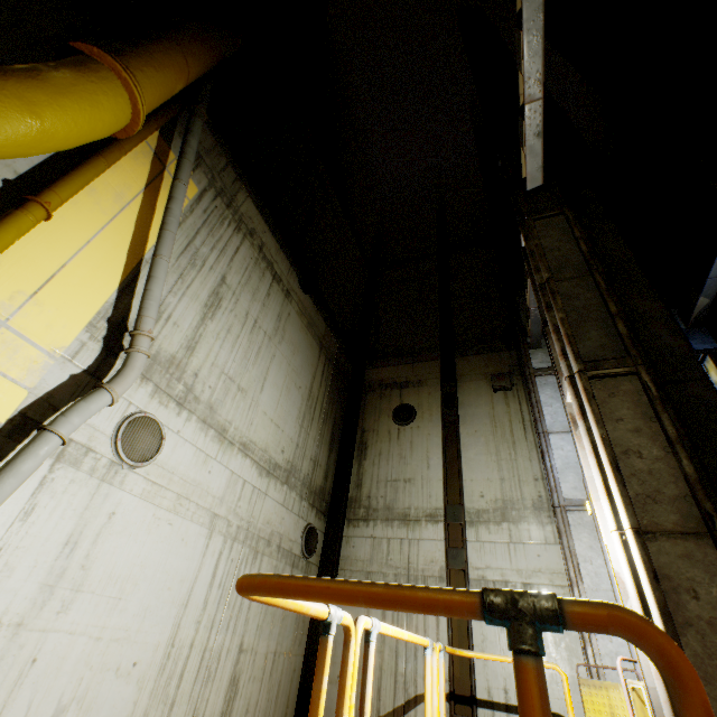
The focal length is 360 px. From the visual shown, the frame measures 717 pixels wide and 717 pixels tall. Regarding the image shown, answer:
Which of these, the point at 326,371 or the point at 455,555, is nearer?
the point at 455,555

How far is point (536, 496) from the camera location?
909 cm

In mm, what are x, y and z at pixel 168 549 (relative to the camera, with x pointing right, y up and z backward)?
(-2971, -2989, -5609)

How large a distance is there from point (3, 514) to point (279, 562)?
18.3 ft

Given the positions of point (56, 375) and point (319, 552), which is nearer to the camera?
point (56, 375)

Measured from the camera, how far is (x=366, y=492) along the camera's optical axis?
10758 mm

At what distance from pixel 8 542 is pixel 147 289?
3.36 metres

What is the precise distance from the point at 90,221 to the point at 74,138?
1482 millimetres

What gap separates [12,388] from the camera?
160 inches

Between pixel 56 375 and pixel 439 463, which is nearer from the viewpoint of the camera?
pixel 56 375

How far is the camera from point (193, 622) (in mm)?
5844

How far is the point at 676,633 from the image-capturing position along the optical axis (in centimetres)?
230

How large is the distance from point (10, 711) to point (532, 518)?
940cm

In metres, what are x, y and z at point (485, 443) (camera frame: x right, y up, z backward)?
(3.70, -2.46, -10.42)

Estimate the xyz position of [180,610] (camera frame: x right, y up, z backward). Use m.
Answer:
(-2.81, -3.97, -5.66)

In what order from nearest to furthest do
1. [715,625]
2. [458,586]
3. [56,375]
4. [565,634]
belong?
[715,625]
[56,375]
[565,634]
[458,586]

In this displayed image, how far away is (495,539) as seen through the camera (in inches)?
347

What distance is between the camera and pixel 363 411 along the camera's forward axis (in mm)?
12695

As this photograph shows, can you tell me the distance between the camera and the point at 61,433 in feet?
12.8

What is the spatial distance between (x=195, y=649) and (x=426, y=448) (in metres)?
7.26

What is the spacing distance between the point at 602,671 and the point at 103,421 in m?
7.79

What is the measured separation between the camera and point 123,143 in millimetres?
5383

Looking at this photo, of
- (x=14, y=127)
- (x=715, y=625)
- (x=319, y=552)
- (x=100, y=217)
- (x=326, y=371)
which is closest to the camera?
(x=715, y=625)
